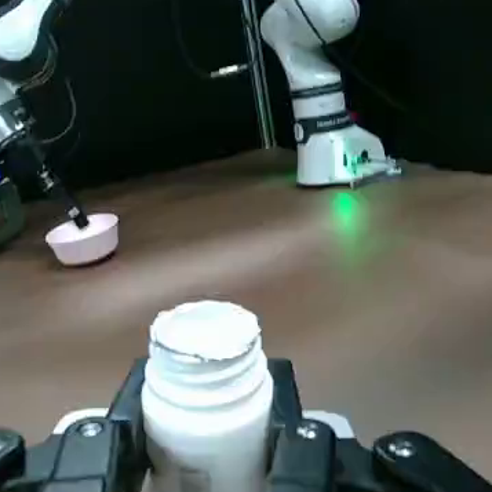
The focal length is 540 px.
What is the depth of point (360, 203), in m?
0.958
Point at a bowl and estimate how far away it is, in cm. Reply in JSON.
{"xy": [77, 246], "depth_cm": 86.1}
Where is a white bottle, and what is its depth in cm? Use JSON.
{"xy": [208, 386], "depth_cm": 12.2}
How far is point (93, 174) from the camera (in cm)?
163.9
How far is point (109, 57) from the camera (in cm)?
159.9
